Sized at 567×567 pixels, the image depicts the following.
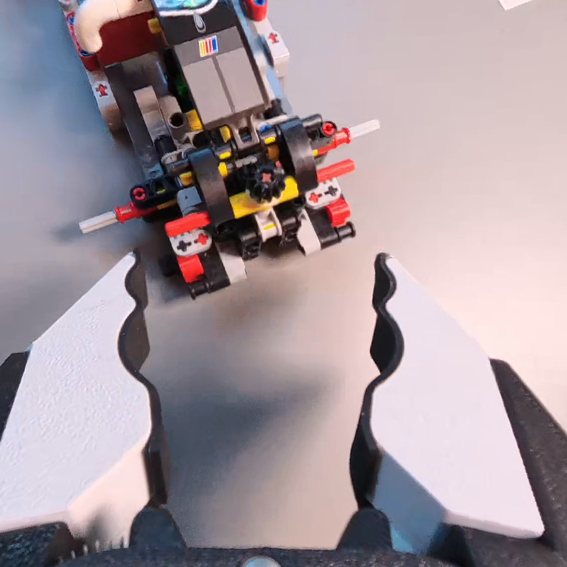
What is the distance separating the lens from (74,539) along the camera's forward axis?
0.193 feet

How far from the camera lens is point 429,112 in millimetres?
214

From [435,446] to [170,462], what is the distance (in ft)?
0.415

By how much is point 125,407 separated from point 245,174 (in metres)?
0.087

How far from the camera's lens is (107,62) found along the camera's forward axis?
0.163 m

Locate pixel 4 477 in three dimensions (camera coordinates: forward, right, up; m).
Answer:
(0.062, -0.044, -0.030)

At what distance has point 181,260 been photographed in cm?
15.9

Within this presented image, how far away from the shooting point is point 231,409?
172 millimetres

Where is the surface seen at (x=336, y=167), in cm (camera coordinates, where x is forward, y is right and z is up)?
(15.8, 1.9, 4.3)

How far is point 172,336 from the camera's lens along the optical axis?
6.91 inches

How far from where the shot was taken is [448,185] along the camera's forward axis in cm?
20.7

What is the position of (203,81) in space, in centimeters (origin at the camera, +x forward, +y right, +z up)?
(13.1, -2.6, 6.3)

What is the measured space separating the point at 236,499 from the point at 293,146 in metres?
0.137

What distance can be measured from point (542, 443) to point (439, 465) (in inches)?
0.77

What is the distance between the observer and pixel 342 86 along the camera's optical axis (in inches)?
8.29

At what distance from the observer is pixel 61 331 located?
93 mm
